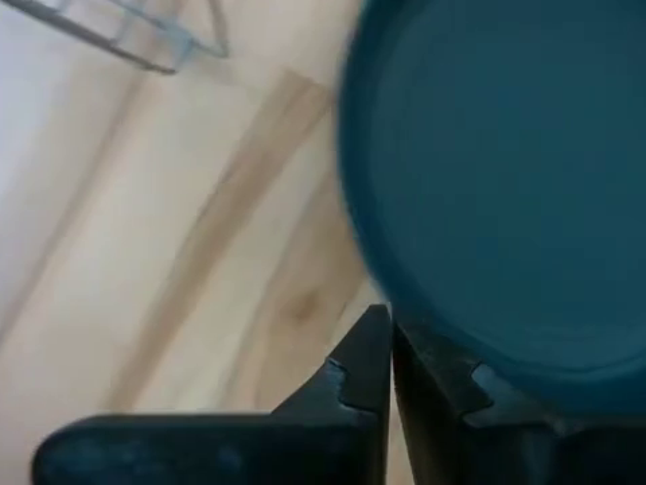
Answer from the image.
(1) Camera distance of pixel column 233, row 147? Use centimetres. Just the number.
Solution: 21.5
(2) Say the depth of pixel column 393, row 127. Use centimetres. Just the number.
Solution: 20.5
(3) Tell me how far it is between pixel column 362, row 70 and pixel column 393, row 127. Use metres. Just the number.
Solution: 0.029
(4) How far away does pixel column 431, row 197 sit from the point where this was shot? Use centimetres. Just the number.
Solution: 20.7
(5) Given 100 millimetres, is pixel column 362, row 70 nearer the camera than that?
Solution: no
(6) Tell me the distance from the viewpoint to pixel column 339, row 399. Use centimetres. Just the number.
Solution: 6.1
